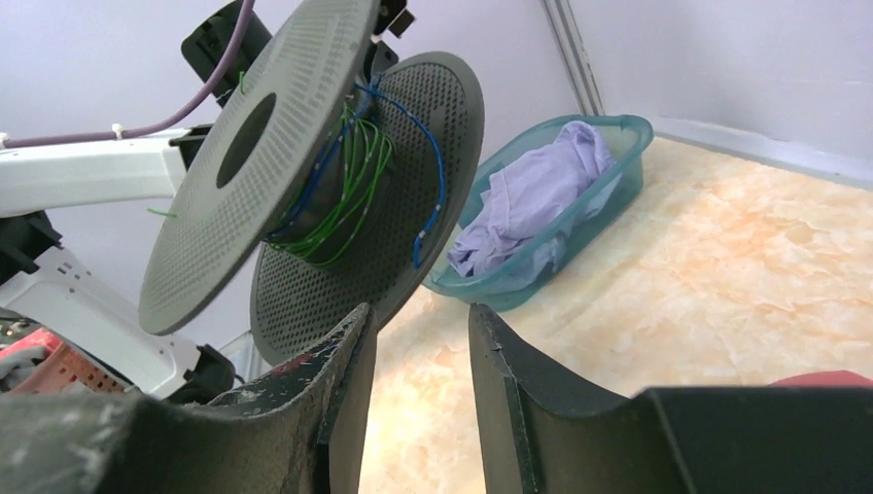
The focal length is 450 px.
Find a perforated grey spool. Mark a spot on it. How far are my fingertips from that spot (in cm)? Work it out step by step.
Where the fingertips would meet: pixel (424, 311), depth ≈ 14.9 cm
Perforated grey spool: pixel (304, 297), depth ≈ 22.9 cm
Forward = object depth − fingertip depth = 22.9 − 14.9 = 8.0 cm
Right of the fingertips ≈ -6.4 cm
Down from the fingertips ≈ 0.4 cm
Total distance = √(forward² + right² + down²) = √(8.0² + (-6.4)² + 0.4²) = 10.3 cm
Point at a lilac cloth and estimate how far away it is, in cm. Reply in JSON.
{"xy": [540, 182], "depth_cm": 60.2}
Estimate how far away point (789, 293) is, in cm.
40.0
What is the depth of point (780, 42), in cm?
48.1
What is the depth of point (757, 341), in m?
0.382
